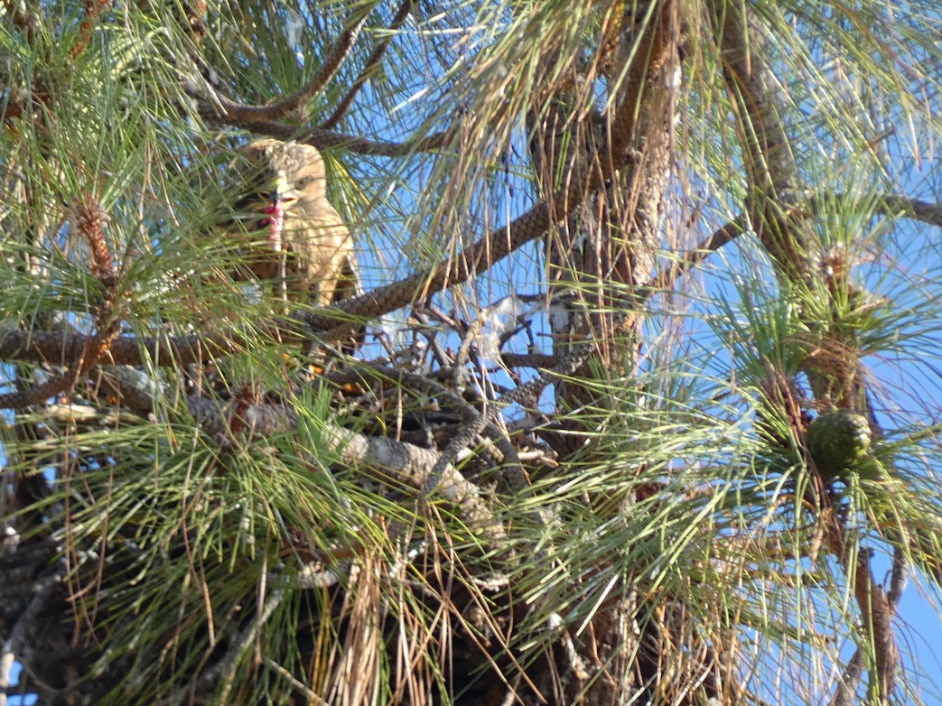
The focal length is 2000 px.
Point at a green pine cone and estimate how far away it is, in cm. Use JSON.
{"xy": [838, 441], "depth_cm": 230.8}
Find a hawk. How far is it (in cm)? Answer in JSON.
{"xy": [296, 223], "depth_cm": 342.0}
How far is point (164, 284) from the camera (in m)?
2.48
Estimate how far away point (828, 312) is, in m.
2.40
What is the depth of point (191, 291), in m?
2.51
